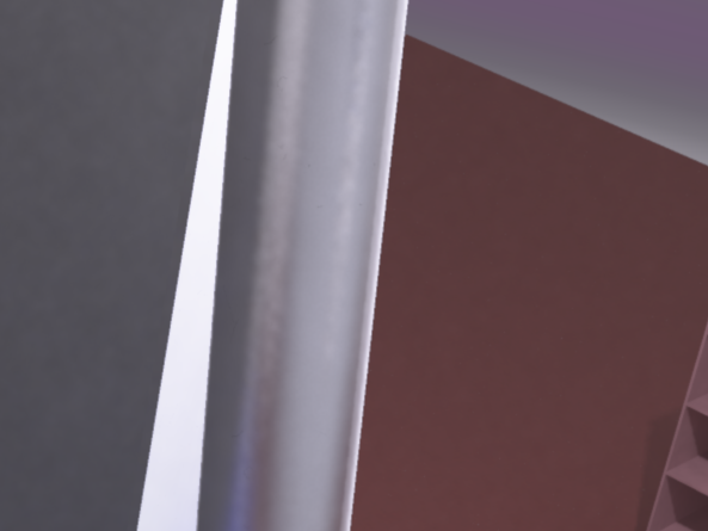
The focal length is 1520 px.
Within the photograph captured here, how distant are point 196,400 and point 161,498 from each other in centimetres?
6.0

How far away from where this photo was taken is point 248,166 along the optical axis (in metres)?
0.41

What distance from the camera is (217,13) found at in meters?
0.65

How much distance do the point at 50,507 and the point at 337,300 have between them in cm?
29.2

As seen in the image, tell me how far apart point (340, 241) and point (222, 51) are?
325mm

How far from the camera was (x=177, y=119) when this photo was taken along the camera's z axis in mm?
647

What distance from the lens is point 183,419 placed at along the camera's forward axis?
84.1cm

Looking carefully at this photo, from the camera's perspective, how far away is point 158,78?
24.62 inches

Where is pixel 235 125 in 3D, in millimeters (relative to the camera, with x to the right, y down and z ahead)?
(-32, -38, 415)

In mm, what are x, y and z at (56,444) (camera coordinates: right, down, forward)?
(-127, 76, 654)

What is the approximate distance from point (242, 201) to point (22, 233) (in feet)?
0.64

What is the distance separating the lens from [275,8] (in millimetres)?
398

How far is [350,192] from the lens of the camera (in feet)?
1.35

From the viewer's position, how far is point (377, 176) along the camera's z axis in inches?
16.48

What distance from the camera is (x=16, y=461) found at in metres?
0.63

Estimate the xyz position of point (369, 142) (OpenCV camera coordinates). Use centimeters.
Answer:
(0.4, -3.3, 41.2)

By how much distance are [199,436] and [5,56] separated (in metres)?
0.40
